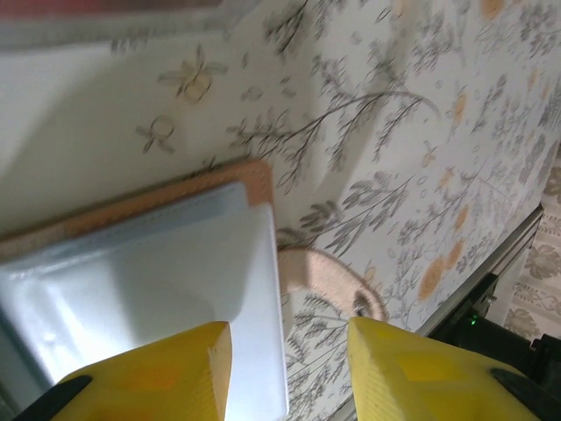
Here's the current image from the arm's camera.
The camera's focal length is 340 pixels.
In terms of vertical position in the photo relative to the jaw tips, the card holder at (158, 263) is further up.
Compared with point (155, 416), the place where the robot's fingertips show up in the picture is higher.
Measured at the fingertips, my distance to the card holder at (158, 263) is 4 centimetres.
